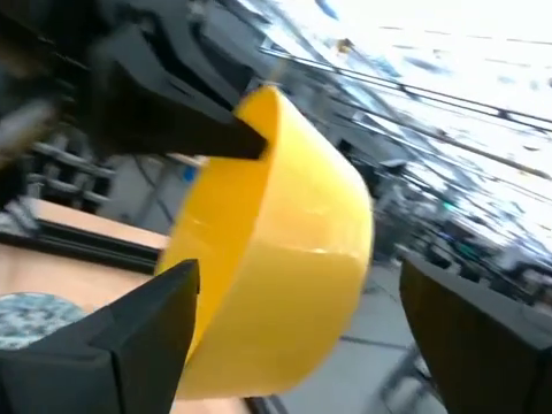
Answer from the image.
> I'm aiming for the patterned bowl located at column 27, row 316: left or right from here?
left
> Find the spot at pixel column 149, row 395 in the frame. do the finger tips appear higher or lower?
higher
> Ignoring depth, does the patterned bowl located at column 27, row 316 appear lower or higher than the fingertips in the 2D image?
lower
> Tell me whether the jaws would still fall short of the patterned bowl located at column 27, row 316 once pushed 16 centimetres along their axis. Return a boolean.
true
